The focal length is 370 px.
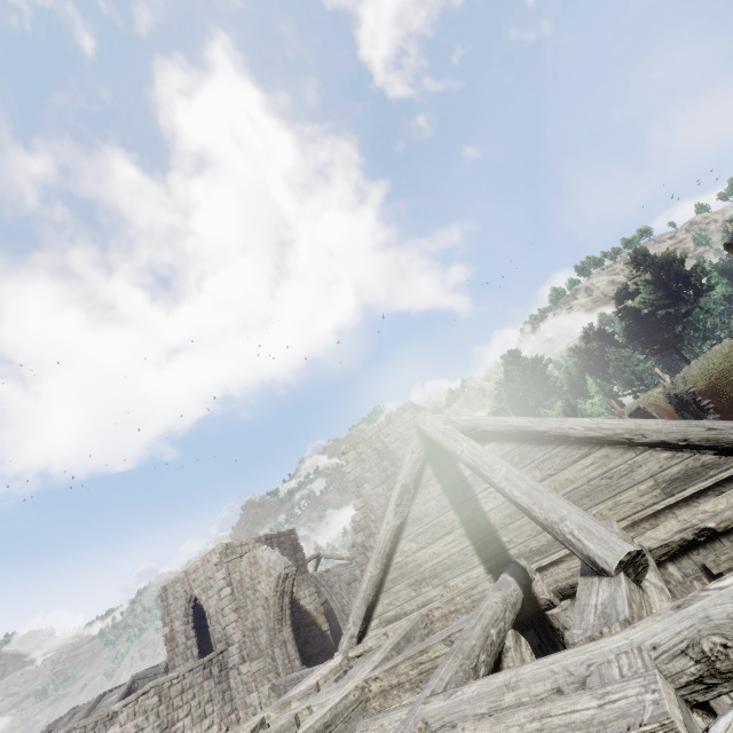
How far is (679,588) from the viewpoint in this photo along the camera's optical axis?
5613 mm

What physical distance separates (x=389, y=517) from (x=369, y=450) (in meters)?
9.21

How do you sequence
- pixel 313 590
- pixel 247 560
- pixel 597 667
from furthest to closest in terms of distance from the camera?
pixel 313 590
pixel 247 560
pixel 597 667

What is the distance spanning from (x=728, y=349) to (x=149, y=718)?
31.9m

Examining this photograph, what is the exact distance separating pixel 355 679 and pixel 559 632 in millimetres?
3453

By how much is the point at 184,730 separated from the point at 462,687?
62.7ft

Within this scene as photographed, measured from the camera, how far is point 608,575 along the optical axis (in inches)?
137

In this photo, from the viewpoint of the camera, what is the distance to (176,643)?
1983cm

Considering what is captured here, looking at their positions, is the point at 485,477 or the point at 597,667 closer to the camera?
the point at 597,667

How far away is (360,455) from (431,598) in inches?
394

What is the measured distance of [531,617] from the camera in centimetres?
642

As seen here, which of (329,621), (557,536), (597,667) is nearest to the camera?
(597,667)

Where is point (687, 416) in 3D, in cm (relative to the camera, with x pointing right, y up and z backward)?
(2230, -346, -2544)

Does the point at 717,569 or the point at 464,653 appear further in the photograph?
the point at 717,569

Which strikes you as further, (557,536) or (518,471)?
(518,471)

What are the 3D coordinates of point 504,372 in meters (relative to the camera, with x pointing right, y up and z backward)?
(22.37, -1.02, -59.41)

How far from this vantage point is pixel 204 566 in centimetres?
2003

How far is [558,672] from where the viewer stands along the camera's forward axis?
8.15ft

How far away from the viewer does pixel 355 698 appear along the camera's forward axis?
4996mm

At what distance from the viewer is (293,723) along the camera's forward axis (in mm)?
1796

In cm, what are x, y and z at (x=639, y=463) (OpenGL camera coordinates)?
(444, -157, -596)

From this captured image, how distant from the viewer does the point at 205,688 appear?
1641cm

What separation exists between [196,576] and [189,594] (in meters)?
1.01
